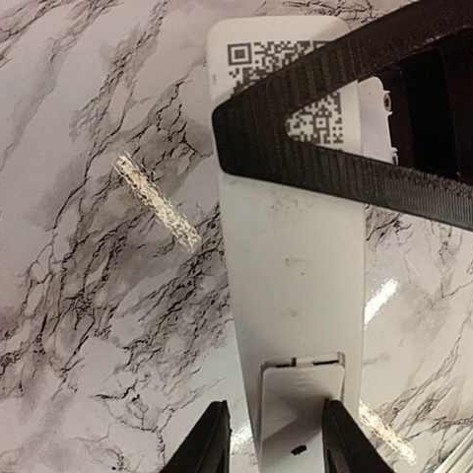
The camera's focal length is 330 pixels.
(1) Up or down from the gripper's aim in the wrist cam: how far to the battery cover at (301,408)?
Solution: 0.3 centimetres up.
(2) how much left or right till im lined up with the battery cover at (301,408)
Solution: 0.8 centimetres right.
